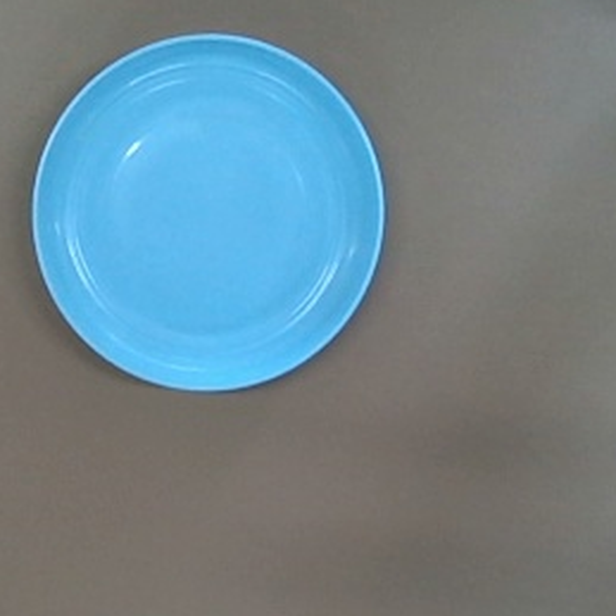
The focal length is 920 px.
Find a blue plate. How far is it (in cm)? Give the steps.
Pixel: (208, 212)
Opposite edges: (208, 34), (208, 391)
Apparent size = 391 - 34 = 357 px
Real size: about 20.3 cm
Depth = focal length * real size / apparent size = 920 * 20.3 / 357 = 52.3 cm
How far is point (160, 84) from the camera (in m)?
0.520
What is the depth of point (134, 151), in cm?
53.2
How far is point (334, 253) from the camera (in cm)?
54.1
